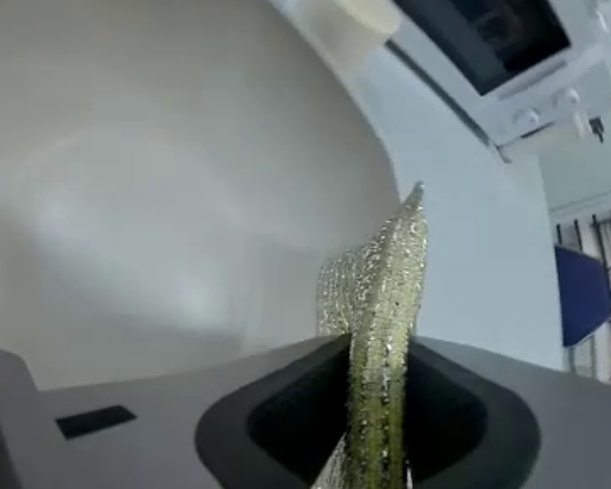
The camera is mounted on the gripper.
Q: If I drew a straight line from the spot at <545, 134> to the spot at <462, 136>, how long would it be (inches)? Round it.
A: 8
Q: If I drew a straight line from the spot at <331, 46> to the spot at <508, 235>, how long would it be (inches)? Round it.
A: 16
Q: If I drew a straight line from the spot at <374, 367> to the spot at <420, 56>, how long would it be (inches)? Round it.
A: 16
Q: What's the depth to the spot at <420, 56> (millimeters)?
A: 287
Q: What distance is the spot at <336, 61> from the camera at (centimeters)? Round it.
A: 19
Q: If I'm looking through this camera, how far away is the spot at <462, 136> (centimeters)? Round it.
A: 35
